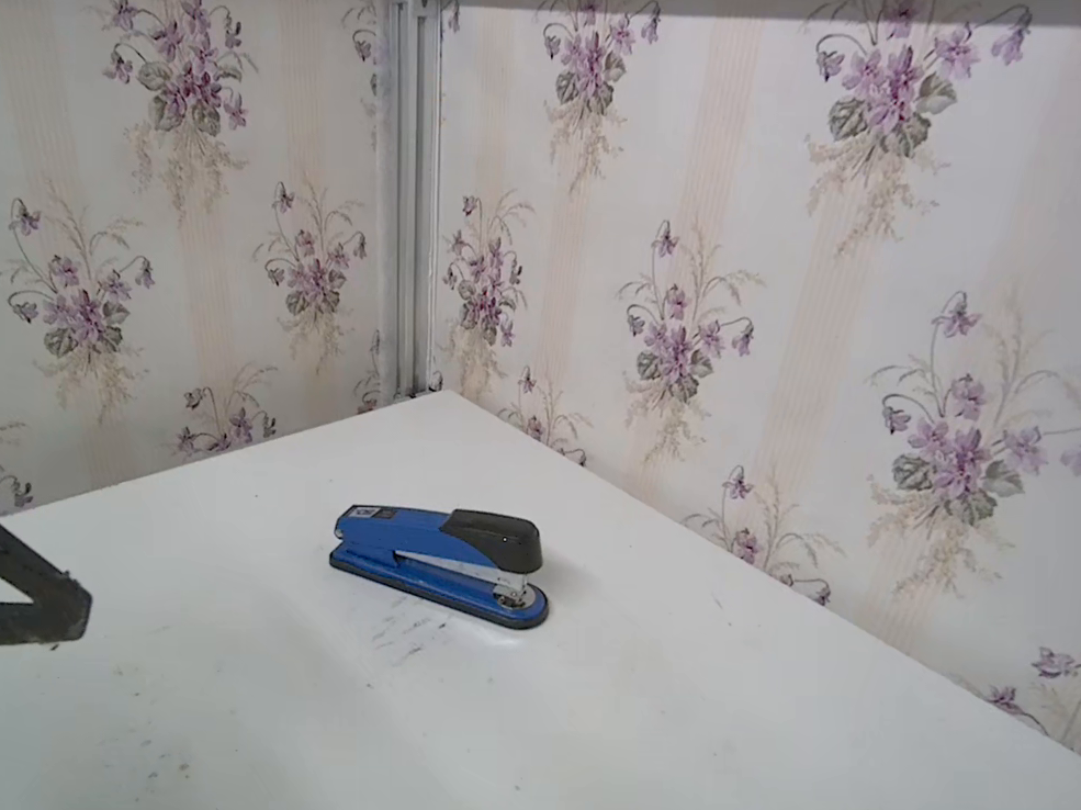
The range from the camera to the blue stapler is 47.7 centimeters.
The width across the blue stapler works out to 5.7 centimeters.
